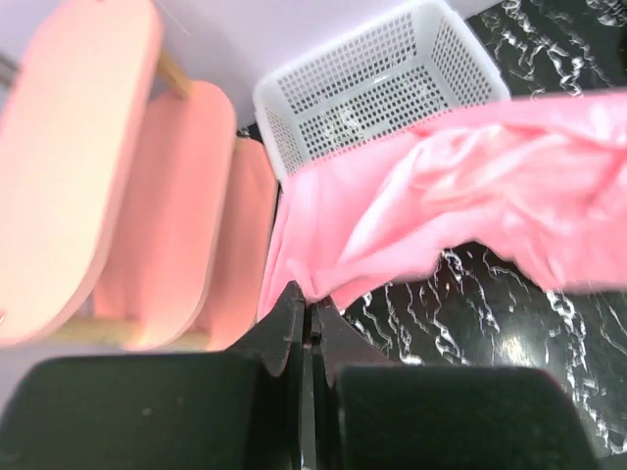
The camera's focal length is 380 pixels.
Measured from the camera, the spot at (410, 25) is 0.64 m away.
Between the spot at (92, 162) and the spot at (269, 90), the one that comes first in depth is the spot at (92, 162).
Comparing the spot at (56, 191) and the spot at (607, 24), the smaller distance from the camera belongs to the spot at (56, 191).
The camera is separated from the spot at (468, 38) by 0.56 m.
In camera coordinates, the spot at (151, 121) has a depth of 0.58 m.
